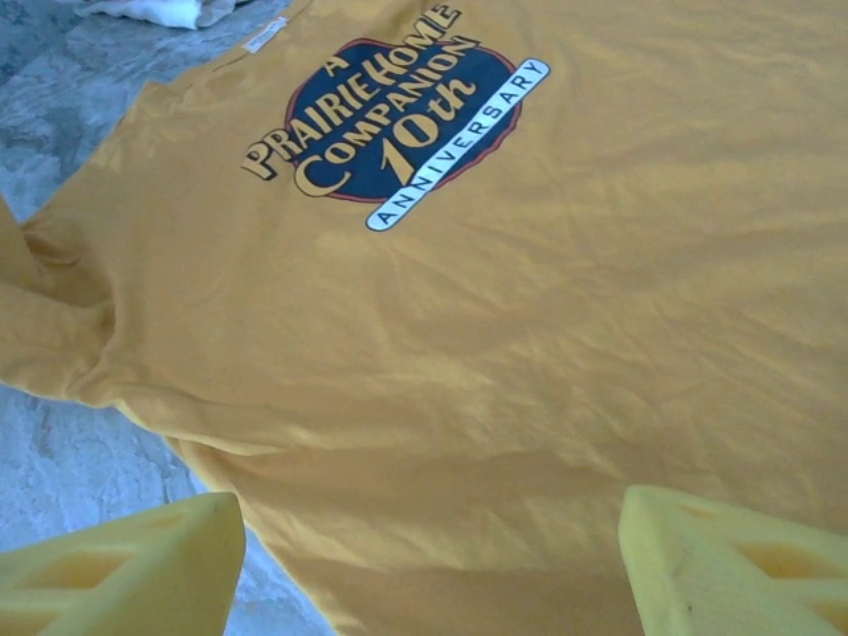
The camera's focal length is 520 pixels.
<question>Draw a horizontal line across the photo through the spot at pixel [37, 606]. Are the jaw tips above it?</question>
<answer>yes</answer>
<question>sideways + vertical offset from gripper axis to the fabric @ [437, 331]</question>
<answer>right: 0.2 in, down: 1.6 in</answer>
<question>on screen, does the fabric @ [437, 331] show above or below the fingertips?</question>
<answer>above</answer>
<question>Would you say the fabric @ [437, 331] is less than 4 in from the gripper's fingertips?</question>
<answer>no</answer>
